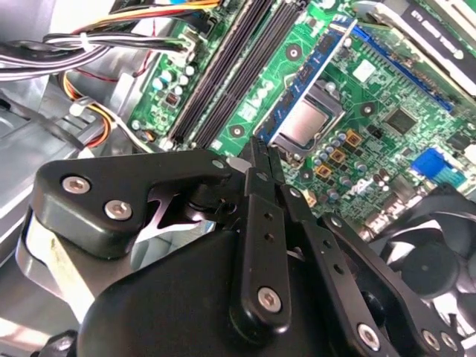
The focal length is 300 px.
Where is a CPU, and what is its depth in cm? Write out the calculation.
Pixel: (306, 123)
Endpoints: (292, 140), (316, 107)
Size in pixels = √((316 − 292)² + (140 − 107)²) = 41 px
Physical size ≈ 3.2 cm
Distance from the camera = focal length × physical size ÷ size in pixels = 300 × 3.2 ÷ 41 = 23.4 cm
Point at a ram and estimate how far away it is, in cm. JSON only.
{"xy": [311, 74], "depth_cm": 17.4}
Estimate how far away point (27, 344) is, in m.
0.191
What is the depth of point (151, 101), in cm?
23.9
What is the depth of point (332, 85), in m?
0.222
